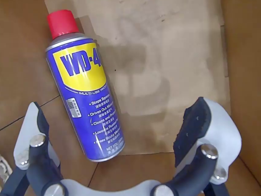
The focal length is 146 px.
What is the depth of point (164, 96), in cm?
21.2
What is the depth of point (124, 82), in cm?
21.9
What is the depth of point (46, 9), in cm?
20.3
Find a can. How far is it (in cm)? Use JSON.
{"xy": [86, 87], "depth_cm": 16.9}
